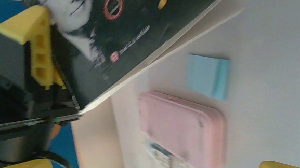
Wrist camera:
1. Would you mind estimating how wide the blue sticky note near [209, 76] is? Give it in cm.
It's about 5.2 cm across.
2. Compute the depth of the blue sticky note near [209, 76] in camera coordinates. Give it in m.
It's roughly 0.272 m from the lens.
